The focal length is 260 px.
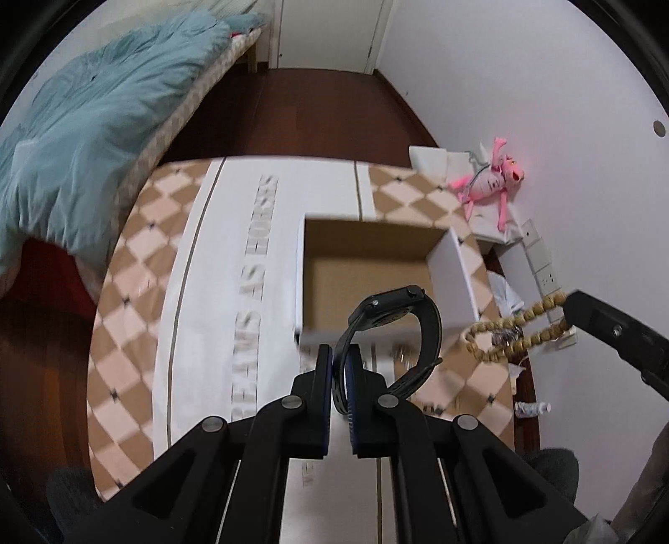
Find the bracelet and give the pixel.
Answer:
(507, 334)

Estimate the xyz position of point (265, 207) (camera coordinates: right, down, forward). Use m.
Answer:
(-0.098, -0.107, 0.340)

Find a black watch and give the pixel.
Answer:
(399, 330)

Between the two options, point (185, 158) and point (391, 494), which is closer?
point (391, 494)

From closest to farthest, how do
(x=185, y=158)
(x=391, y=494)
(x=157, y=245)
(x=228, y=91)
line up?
(x=391, y=494) < (x=157, y=245) < (x=185, y=158) < (x=228, y=91)

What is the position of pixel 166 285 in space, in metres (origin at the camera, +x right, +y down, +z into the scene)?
(-0.210, 0.001, 0.269)

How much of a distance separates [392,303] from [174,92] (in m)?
0.689

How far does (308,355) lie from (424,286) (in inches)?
6.73

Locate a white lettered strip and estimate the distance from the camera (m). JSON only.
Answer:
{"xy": [234, 317], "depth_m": 0.269}

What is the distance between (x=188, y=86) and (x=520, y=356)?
4.557 feet

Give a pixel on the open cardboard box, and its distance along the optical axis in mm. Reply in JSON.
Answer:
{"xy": [368, 268], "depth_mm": 320}

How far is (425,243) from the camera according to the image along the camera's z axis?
0.307 metres

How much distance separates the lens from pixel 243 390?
0.237 metres

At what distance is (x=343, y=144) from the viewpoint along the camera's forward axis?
1.158 m

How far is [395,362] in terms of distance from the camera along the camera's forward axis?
0.275 m

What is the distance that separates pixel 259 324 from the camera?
0.888ft

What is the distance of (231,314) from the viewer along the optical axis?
0.885 feet

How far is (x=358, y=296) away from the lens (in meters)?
0.301

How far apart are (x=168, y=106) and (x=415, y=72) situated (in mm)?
1521

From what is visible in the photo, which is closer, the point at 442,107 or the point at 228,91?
the point at 442,107

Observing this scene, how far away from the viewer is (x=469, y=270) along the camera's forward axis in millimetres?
348
